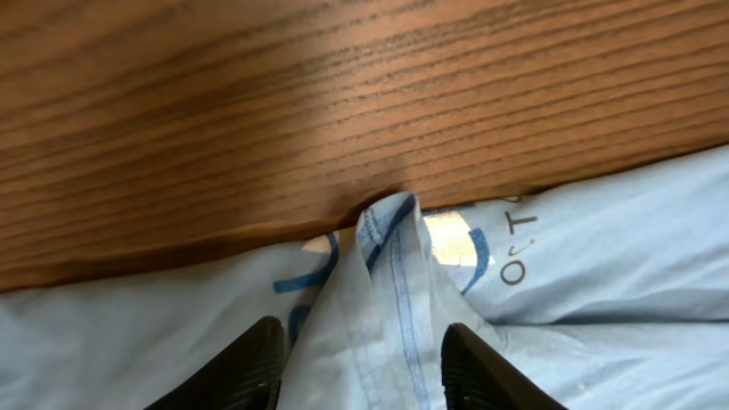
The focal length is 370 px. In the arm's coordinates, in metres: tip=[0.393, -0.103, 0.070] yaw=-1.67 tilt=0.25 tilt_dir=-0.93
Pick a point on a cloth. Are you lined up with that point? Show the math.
Cloth: pixel (578, 269)
Going straight down, the gripper lands at: (331, 232)
Offset right in the image ~ 0.136 m
Offset up in the image ~ -0.030 m
Image right, in the arm's axes = (cos(yaw), sin(yaw)) = (cos(-1.67), sin(-1.67)) = (-0.099, -0.995)
Image up, in the arm's axes = (-sin(yaw), cos(yaw)) = (0.995, -0.099)
Move = offset right * image right + offset up * image up = 0.136 * (-0.099, -0.995) + (-0.030) * (0.995, -0.099) = (-0.043, -0.132) m
Target = tip + move = (0.393, -0.103) + (-0.043, -0.132) = (0.350, -0.235) m
Length of the move = sqrt((-0.043)**2 + (-0.132)**2) = 0.139 m
Lined up (within 0.02 m)? 0.139 >= 0.02, so no
